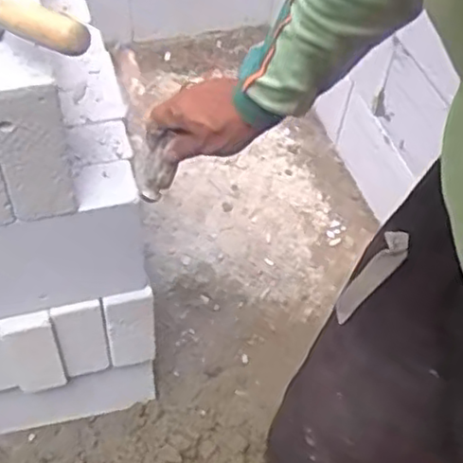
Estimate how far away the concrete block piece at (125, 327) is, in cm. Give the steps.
Edges: (126, 292), (137, 364)
Actual span ≈ 11.0 cm
Span in pixels = √((137 − 126)² + (364 − 292)²) = 73 px
Focal length ≈ 680 px
Distance = focal length × actual span ÷ span in pixels = 680 × 11.0 ÷ 73 = 102.5 cm
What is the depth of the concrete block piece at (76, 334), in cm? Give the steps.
Edges: (74, 304), (89, 373)
Actual span ≈ 11.0 cm
Span in pixels = √((89 − 74)² + (373 − 304)²) = 71 px
Distance = focal length × actual span ÷ span in pixels = 680 × 11.0 ÷ 71 = 105.4 cm
